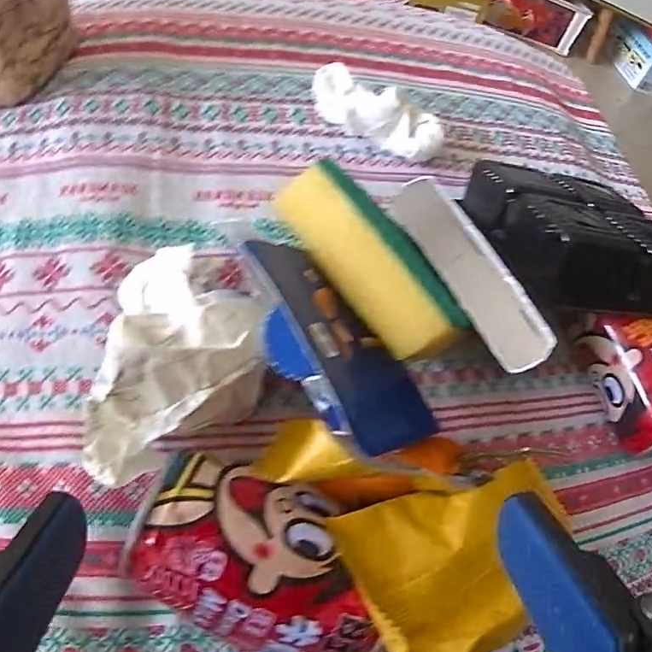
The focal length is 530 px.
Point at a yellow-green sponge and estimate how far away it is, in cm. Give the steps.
Pixel: (369, 261)
Endpoints: (337, 290), (405, 232)
Size in the image = sqrt((405 - 337)**2 + (290 - 232)**2) = 89 px
True size ~ 3.4 cm
Distance = focal length * true size / size in the image = 530 * 3.4 / 89 = 20.2 cm
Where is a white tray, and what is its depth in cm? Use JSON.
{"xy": [472, 274], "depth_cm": 19.8}
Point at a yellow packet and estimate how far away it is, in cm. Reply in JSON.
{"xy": [433, 578], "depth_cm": 14.3}
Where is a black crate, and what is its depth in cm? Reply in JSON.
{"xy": [578, 249], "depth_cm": 18.6}
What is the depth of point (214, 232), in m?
0.246
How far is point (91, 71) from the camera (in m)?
0.278
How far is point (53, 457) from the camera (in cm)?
18.3
